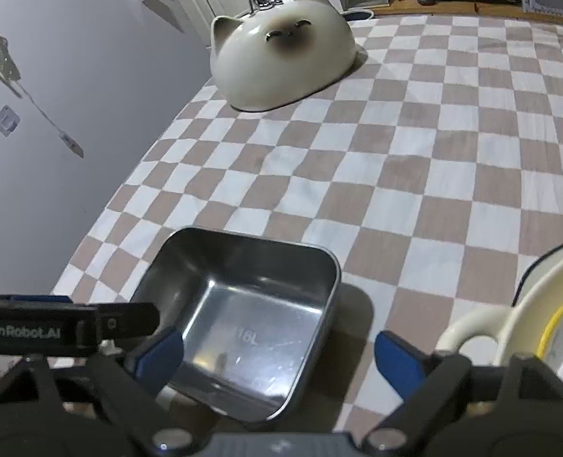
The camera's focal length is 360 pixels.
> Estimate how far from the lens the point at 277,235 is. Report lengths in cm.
around 28.4 centimeters
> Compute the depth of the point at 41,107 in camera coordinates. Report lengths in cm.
around 67.9 centimeters
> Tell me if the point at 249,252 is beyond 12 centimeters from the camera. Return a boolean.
true
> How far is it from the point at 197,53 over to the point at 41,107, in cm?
around 56.8 centimeters
